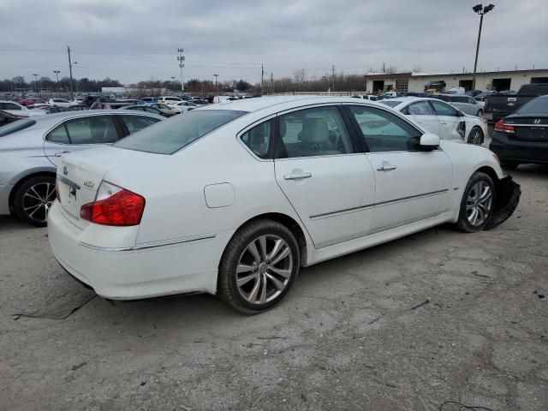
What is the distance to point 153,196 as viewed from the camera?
2773mm

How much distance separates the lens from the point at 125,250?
272 centimetres

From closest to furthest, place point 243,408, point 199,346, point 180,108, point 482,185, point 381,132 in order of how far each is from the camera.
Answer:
point 243,408, point 199,346, point 381,132, point 482,185, point 180,108

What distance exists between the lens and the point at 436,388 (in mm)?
2539

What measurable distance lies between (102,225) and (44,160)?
3.45 meters

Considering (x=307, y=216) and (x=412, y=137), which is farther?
(x=412, y=137)

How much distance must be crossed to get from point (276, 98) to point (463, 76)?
244ft

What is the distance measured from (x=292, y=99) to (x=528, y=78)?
72192mm

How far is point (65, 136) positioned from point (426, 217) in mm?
4669

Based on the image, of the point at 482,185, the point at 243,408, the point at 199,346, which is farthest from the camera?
the point at 482,185

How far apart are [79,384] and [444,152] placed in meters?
3.89

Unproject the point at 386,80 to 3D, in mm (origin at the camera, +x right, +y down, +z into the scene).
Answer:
(18835, -20983, 75375)

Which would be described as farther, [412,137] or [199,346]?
[412,137]

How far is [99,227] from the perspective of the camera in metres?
2.82

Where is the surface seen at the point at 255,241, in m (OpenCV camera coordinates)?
(-0.13, 0.25, 3.22)

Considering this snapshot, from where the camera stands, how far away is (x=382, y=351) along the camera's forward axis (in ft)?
9.52

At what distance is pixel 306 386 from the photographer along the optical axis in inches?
101

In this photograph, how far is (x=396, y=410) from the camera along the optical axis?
7.79 feet

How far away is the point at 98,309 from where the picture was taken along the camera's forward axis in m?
3.55

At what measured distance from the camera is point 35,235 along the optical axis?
17.7 ft

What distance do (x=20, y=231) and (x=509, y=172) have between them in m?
8.80

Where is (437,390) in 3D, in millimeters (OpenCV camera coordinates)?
(916, 1036, 2518)

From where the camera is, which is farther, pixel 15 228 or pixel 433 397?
pixel 15 228
